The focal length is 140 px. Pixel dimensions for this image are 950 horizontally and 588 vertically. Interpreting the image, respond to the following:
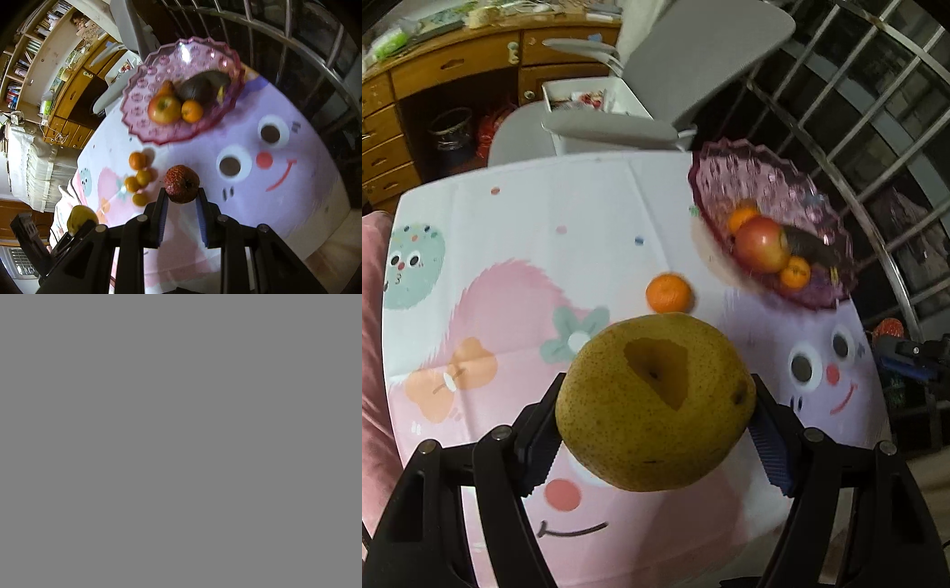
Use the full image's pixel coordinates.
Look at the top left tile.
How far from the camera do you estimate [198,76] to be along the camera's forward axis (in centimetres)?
24.8

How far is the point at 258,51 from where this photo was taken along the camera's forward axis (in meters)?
0.30

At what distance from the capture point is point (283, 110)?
21.4cm

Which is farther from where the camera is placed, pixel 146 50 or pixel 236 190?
pixel 146 50

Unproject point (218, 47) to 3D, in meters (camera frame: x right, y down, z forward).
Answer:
(0.080, -0.234, 0.225)

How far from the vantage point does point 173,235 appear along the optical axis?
27.1cm

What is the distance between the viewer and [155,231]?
0.217 feet

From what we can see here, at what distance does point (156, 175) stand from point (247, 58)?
52.9 centimetres

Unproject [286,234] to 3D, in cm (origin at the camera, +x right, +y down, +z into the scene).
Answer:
(20.2, 15.1, 17.8)

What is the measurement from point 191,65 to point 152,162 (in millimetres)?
261

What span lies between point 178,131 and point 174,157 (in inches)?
2.66

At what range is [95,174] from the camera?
1.360 ft

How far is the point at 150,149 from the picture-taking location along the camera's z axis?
1.074 ft

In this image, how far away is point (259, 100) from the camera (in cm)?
23.7

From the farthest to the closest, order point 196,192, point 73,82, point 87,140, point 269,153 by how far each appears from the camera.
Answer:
point 87,140 > point 73,82 > point 269,153 > point 196,192

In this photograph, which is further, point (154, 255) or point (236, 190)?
point (154, 255)

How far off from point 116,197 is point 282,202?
411 millimetres
